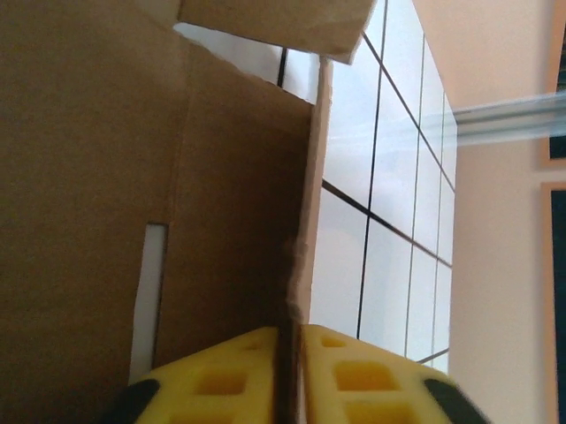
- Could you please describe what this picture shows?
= A yellow two-fingered gripper is closed around the edge of a piece of brown cardboard, with a white tiled surface and a pale wall beyond it.
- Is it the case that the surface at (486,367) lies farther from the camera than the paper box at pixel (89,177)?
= yes
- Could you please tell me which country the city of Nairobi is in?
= Kenya
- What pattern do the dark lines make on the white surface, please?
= A grid of tiles
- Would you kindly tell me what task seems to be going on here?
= The gripper seems to be grasping the edge of a cardboard flap, perhaps to open or close a box.
